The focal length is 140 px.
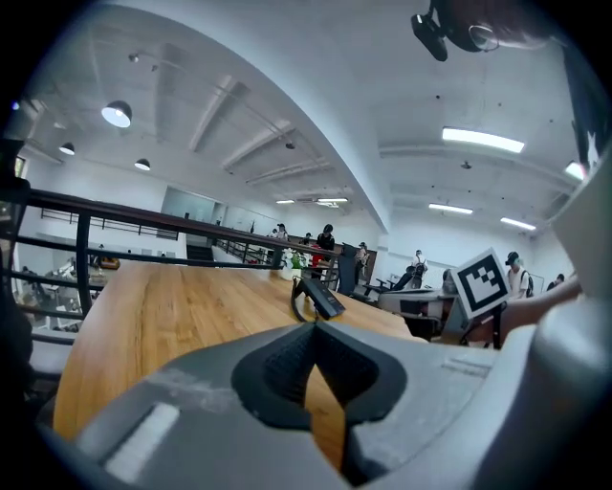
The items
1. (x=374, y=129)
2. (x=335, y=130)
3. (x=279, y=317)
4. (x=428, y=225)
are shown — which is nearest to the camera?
(x=279, y=317)

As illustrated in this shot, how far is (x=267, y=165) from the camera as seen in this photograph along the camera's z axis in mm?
4284

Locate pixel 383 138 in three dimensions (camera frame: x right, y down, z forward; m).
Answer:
(1.538, -2.229, 2.306)

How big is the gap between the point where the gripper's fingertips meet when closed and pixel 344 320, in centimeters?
46.0

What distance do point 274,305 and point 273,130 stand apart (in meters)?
3.60

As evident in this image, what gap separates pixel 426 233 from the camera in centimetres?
406.0

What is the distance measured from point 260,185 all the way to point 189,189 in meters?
2.70

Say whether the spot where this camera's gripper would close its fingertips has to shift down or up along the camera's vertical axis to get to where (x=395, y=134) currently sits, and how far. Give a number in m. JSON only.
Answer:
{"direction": "up", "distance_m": 2.267}

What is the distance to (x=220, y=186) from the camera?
4.74 m

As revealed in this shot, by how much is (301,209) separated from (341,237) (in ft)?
6.83

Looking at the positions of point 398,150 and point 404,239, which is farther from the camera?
point 404,239

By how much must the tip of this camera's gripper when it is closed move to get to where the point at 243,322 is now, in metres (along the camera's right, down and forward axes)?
(-0.176, 0.139, 0.228)

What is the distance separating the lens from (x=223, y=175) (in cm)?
474.0

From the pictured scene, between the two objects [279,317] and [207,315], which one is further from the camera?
[279,317]

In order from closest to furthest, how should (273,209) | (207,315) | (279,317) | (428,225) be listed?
(207,315)
(279,317)
(428,225)
(273,209)

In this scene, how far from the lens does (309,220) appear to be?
5770 millimetres

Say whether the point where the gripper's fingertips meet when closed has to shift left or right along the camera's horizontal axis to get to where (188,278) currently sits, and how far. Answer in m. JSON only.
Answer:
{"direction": "left", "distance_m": 0.474}

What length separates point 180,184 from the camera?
12.154 feet

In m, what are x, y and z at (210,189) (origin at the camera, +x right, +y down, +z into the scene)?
(-3.547, -2.150, 4.522)

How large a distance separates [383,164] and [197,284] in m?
4.05

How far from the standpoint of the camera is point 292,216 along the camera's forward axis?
6.04 metres

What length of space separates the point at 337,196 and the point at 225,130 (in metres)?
3.96

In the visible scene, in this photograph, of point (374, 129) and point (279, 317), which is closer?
point (279, 317)

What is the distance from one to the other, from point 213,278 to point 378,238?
5.14 meters

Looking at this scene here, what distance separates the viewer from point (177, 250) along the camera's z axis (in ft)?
10.45

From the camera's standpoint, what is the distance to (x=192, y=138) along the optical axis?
3.04m

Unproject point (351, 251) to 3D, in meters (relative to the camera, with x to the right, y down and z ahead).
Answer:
(0.567, 0.036, 1.831)
